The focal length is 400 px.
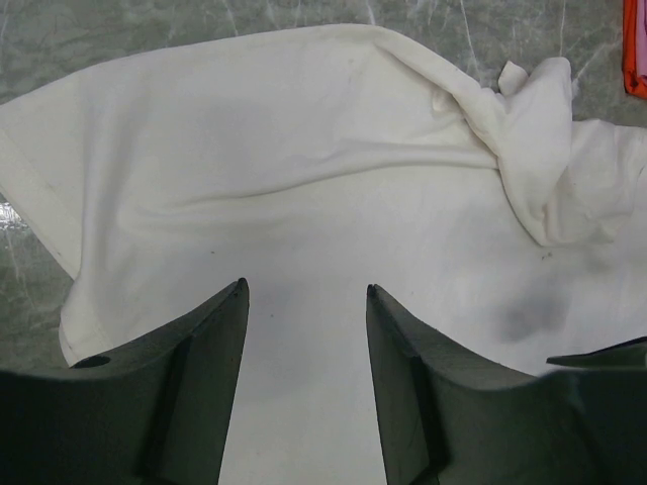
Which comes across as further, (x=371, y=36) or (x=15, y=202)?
(x=371, y=36)

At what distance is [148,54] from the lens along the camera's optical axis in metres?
0.27

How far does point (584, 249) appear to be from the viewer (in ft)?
1.51

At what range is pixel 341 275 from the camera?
329mm

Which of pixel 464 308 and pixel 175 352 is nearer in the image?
pixel 175 352

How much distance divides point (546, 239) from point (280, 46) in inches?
13.41

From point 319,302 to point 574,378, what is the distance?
0.956 feet

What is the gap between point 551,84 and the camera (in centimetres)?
36.4

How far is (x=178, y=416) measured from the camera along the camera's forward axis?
0.08 m

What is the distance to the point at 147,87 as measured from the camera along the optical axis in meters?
0.27

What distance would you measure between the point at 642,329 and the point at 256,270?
524mm

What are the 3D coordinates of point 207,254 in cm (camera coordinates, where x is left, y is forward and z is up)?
(8.2, 28.5, -0.6)

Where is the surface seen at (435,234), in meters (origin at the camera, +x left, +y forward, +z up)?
(-0.105, 0.368, 0.009)

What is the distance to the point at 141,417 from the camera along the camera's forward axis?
0.06m

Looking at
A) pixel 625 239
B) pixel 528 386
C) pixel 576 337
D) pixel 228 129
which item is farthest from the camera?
pixel 625 239

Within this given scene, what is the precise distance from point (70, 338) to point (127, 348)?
0.651ft

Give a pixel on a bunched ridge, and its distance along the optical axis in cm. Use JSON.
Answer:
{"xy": [526, 141], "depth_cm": 36.4}

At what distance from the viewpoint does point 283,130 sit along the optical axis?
306mm
